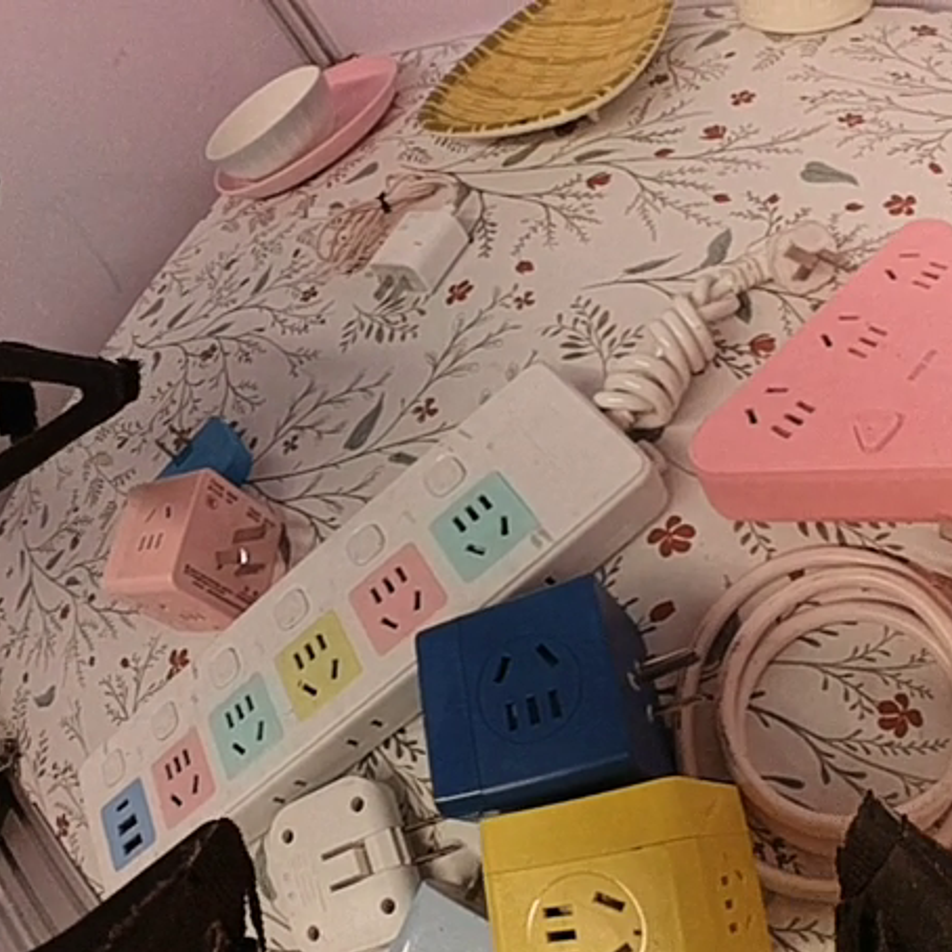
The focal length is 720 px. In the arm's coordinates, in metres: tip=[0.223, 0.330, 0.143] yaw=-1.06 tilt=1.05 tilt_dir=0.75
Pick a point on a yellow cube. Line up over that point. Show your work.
Yellow cube: at (625, 900)
Where the gripper would land: (663, 872)
Gap right in the image ~ -0.010 m
Gap up in the image ~ -0.006 m
Image right, in the arm's axes = (cos(yaw), sin(yaw)) = (cos(-1.06), sin(-1.06)) = (0.489, -0.872)
Image up, in the arm's axes = (-sin(yaw), cos(yaw)) = (0.872, 0.489)
Move = gap right * image right + gap up * image up = -0.010 * (0.489, -0.872) + (-0.006) * (0.872, 0.489) = (-0.010, 0.006) m
Goal = tip + move = (0.223, 0.330) + (-0.010, 0.006) = (0.213, 0.336) m
Length of the move = sqrt((-0.010)**2 + 0.006**2) = 0.012 m
Lined up before moving (within 0.02 m)? 0.012 < 0.02, so yes
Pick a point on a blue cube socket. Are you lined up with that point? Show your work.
Blue cube socket: at (542, 718)
Where the gripper would land: (663, 872)
Gap right in the image ~ -0.032 m
Gap up in the image ~ 0.043 m
Image right, in the arm's axes = (cos(yaw), sin(yaw)) = (cos(-1.06), sin(-1.06)) = (0.489, -0.872)
Image up, in the arm's axes = (-sin(yaw), cos(yaw)) = (0.872, 0.489)
Move = gap right * image right + gap up * image up = -0.032 * (0.489, -0.872) + 0.043 * (0.872, 0.489) = (0.022, 0.049) m
Goal = tip + move = (0.223, 0.330) + (0.022, 0.049) = (0.245, 0.379) m
Length of the move = sqrt(0.022**2 + 0.049**2) = 0.054 m
Lined up (within 0.02 m)? 0.054 >= 0.02, so no
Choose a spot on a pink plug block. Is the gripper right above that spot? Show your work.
Pink plug block: at (196, 544)
Where the gripper would land: (663, 872)
Gap right in the image ~ -0.195 m
Gap up in the image ~ 0.135 m
Image right, in the arm's axes = (cos(yaw), sin(yaw)) = (cos(-1.06), sin(-1.06)) = (0.489, -0.872)
Image up, in the arm's axes = (-sin(yaw), cos(yaw)) = (0.872, 0.489)
Move = gap right * image right + gap up * image up = -0.195 * (0.489, -0.872) + 0.135 * (0.872, 0.489) = (0.022, 0.236) m
Goal = tip + move = (0.223, 0.330) + (0.022, 0.236) = (0.245, 0.566) m
Length of the move = sqrt(0.022**2 + 0.236**2) = 0.237 m
Lined up (within 0.02 m)? 0.237 >= 0.02, so no
